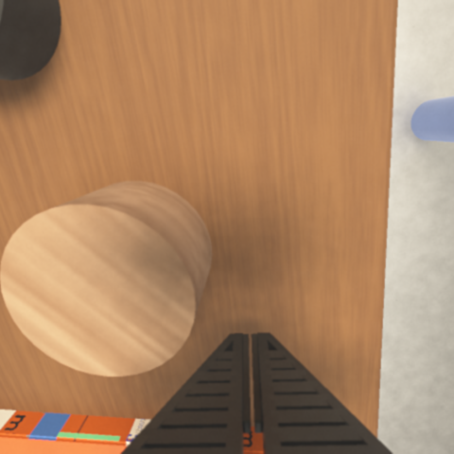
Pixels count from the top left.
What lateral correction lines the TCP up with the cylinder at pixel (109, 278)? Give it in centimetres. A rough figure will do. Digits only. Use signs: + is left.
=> +4
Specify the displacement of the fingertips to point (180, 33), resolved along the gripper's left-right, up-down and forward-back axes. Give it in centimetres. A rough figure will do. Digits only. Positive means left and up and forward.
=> (+2, +9, +2)
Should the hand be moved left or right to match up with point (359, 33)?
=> right
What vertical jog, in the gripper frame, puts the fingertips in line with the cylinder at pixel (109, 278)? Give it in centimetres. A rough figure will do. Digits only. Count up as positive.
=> +3
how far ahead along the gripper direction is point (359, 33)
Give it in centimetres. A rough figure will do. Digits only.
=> 2
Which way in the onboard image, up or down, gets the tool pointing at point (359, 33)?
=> up
